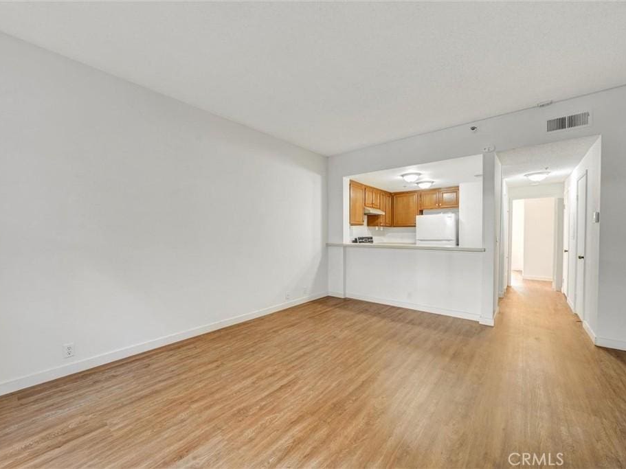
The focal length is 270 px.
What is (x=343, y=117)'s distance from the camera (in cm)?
367

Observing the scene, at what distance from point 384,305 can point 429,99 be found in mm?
3312

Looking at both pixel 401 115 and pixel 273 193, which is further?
pixel 273 193

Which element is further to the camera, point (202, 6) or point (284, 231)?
point (284, 231)

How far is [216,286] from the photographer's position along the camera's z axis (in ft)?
11.5

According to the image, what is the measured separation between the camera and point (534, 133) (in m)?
3.52

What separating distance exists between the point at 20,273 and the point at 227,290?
2033mm

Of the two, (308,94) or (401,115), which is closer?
(308,94)

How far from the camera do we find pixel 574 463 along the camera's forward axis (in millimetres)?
1567

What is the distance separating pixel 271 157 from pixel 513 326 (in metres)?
4.27

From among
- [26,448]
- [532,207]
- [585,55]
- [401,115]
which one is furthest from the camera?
[532,207]

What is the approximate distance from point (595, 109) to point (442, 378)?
3.41 metres

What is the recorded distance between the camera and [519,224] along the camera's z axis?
9.49 m

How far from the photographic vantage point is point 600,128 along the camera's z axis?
3.17m

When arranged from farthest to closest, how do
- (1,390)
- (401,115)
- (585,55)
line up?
(401,115), (585,55), (1,390)

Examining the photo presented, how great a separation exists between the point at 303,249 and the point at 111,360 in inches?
125

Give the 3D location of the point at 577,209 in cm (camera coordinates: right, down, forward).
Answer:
(406, -39, 440)

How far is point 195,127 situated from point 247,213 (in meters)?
1.31

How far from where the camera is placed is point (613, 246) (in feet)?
10.3

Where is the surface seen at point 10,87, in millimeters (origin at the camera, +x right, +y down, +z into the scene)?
(-2464, -1196, 2041)

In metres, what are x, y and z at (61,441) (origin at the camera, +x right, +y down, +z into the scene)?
(-1.56, 1.28, 1.57)

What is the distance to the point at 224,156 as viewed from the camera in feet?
11.8

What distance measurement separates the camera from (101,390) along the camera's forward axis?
210cm
